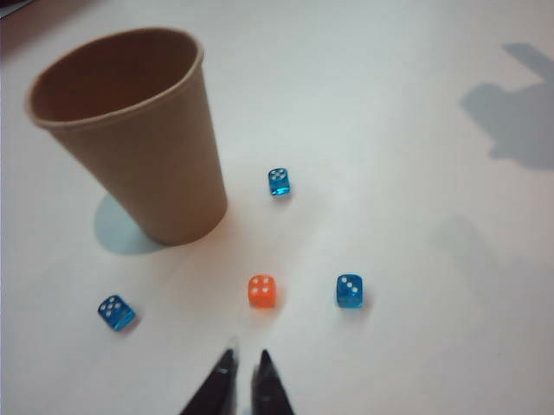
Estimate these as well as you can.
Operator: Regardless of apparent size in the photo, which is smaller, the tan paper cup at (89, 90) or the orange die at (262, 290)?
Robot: the orange die
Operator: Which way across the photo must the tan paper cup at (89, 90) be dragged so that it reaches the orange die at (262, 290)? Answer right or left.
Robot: right
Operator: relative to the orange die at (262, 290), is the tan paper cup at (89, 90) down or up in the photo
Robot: up
